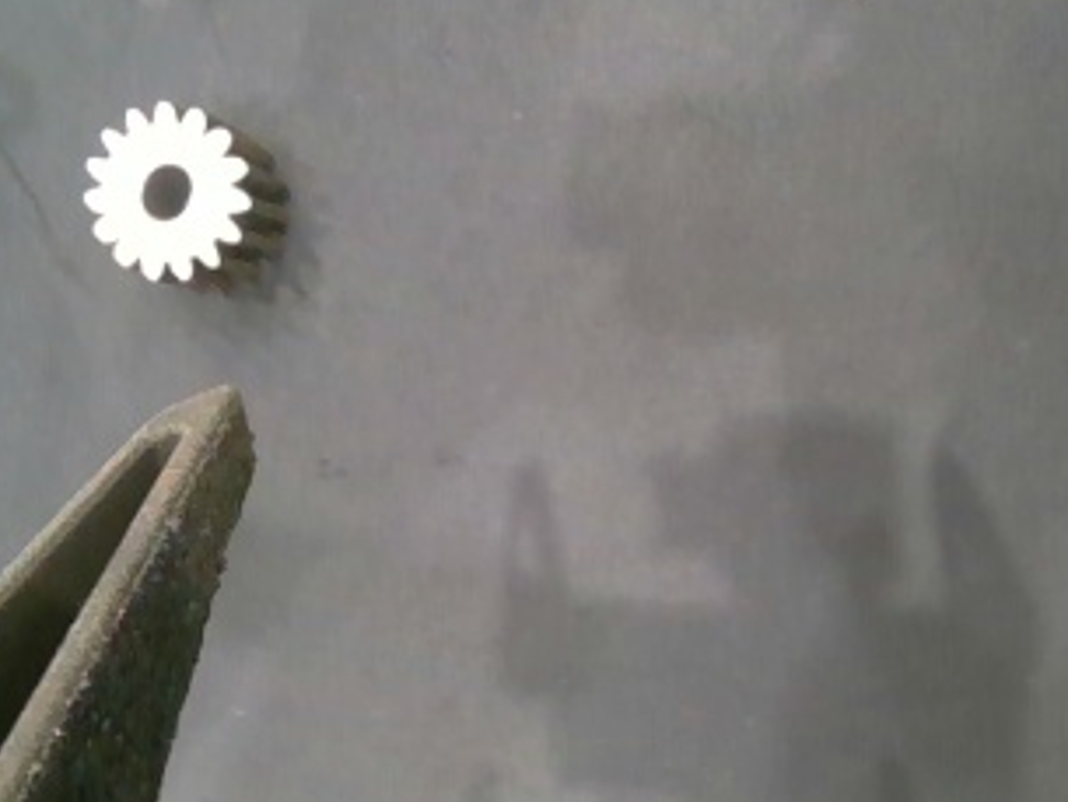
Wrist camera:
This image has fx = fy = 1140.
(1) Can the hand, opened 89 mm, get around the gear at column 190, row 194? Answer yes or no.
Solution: yes
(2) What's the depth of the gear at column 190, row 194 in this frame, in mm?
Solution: 284 mm
